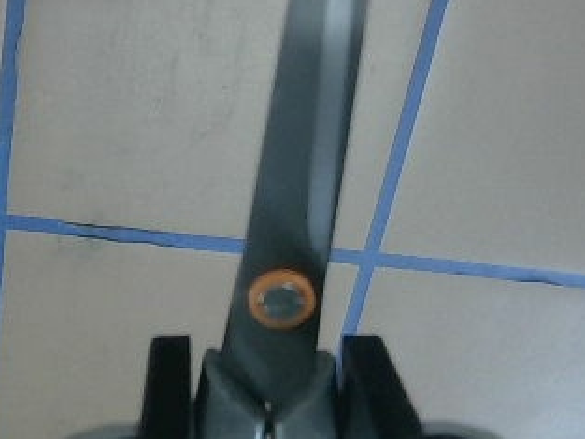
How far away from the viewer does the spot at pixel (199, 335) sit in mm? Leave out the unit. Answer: 558
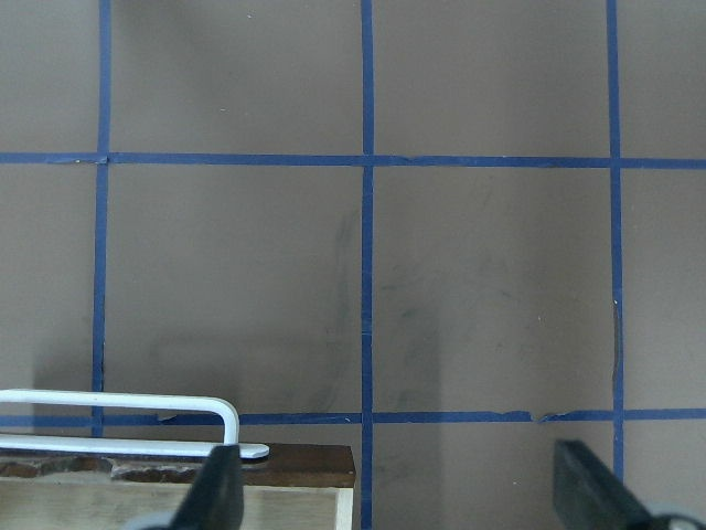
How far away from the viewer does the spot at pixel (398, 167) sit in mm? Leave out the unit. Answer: 483
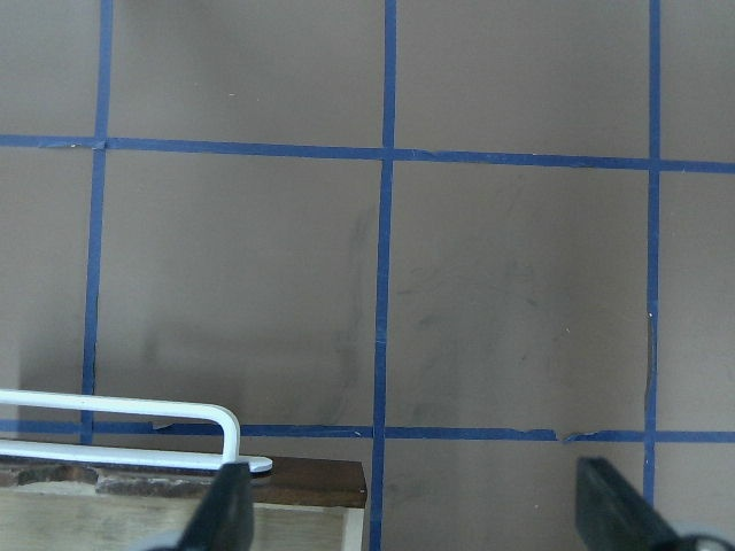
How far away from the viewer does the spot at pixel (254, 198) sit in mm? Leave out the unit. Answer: 457
